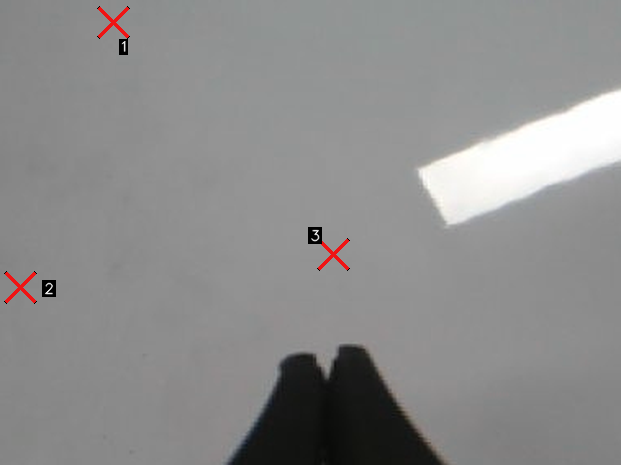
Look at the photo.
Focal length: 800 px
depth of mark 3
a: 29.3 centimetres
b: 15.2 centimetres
a: 29.3 centimetres
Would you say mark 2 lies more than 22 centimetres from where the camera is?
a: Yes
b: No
a: Yes
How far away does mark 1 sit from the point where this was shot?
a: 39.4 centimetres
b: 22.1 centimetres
a: 39.4 centimetres
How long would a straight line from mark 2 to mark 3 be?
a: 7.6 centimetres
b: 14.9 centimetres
b: 14.9 centimetres
